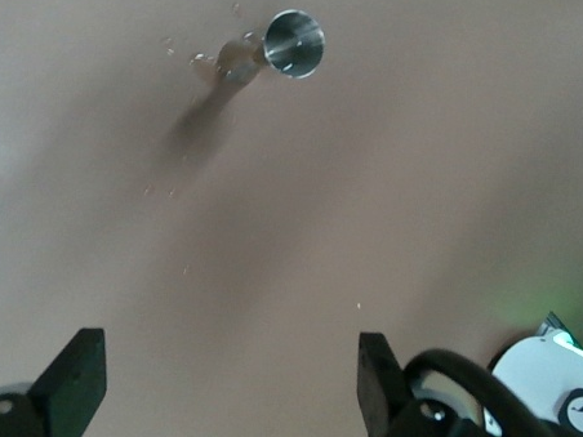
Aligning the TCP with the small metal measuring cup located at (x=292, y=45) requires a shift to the right.
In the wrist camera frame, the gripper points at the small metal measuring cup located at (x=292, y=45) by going up.
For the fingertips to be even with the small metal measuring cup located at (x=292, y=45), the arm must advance 216 millimeters.
